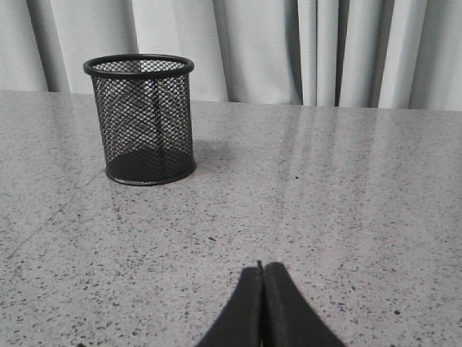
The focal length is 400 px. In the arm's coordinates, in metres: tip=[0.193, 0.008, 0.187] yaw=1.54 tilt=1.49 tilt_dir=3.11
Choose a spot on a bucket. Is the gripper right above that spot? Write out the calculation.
Bucket: pixel (144, 118)
Where the gripper would land: below the image
Offset right in the image ≈ -0.095 m
Offset up in the image ≈ 0.227 m
Image right, in the arm's axes = (cos(yaw), sin(yaw)) = (cos(1.54), sin(1.54)) = (0.031, 1.000)
Image up, in the arm's axes = (-sin(yaw), cos(yaw)) = (-1.000, 0.031)
Move = offset right * image right + offset up * image up = -0.095 * (0.031, 1.000) + 0.227 * (-1.000, 0.031) = (-0.230, -0.088) m
New position = tip + move = (0.193, 0.008) + (-0.230, -0.088) = (-0.037, -0.080) m
Length of the move = sqrt((-0.230)^2 + (-0.088)^2) = 0.246 m
Lined up (within 0.02 m)? 0.246 >= 0.02, so no
